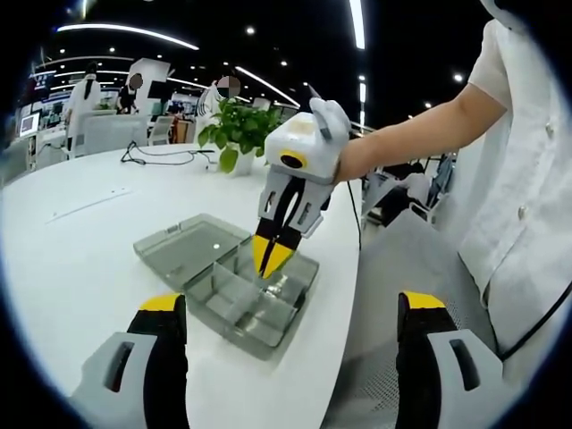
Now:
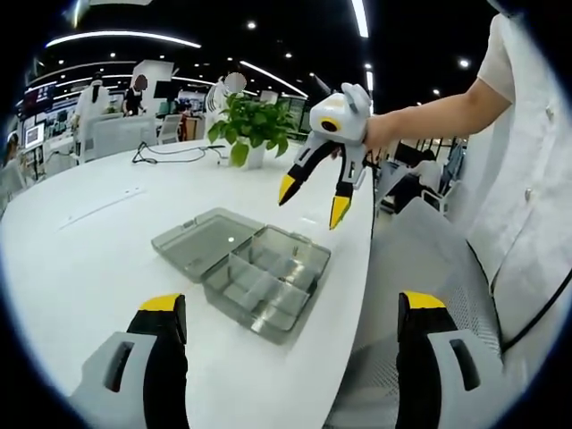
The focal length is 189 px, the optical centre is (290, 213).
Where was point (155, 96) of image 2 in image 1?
[149, 96]
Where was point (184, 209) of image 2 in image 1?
[169, 213]
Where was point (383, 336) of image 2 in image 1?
[374, 347]
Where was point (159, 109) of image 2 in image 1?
[152, 109]
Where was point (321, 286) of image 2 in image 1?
[308, 299]
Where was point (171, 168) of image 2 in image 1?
[159, 170]
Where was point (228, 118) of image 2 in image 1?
[219, 122]
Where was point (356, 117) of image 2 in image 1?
moved
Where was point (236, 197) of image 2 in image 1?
[223, 204]
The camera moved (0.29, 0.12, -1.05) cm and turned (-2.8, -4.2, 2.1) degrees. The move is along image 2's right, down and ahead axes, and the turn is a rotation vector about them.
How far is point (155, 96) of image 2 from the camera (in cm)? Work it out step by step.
Match in image 1: (149, 96)
Lens distortion: too large to triangulate
Depth ≈ 231.8 cm
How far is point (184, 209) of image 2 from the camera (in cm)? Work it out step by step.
Match in image 1: (169, 213)
Lens distortion: too large to triangulate
Depth ≈ 38.0 cm
